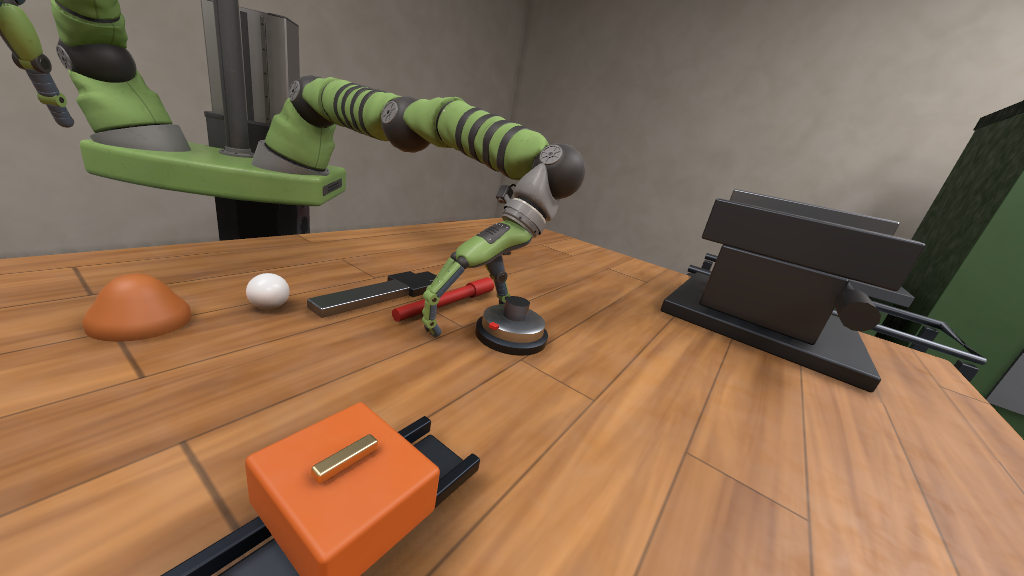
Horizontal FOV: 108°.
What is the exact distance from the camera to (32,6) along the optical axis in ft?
6.28

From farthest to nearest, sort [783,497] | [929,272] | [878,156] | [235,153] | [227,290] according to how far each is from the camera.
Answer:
[878,156] > [929,272] > [235,153] > [227,290] > [783,497]

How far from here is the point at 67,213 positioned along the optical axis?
2255 mm

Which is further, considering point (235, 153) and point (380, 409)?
point (235, 153)

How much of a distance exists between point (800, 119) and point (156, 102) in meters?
4.39

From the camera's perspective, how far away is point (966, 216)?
201.1 centimetres

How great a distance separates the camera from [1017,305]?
1.77 metres

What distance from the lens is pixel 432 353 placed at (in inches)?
19.15

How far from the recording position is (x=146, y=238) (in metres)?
2.58

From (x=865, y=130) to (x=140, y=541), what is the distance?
4.58 meters

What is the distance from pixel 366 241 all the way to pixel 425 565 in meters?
0.73

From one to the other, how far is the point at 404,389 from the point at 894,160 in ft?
14.38

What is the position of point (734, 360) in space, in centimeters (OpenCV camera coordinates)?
(37.4, 12.2, 62.8)

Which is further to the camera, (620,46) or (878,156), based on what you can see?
(620,46)

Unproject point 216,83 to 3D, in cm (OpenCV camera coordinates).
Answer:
(-84.0, -58.1, 106.1)

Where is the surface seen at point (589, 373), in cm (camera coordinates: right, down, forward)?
(10.6, 11.7, 51.0)

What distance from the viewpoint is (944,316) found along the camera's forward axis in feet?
6.29

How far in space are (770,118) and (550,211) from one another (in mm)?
4073

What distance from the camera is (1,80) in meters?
1.92

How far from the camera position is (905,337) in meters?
1.11

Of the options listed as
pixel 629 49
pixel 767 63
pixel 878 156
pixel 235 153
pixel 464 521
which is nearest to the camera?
pixel 464 521

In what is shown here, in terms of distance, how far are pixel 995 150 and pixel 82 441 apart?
3521 millimetres

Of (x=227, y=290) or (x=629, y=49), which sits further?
(x=629, y=49)
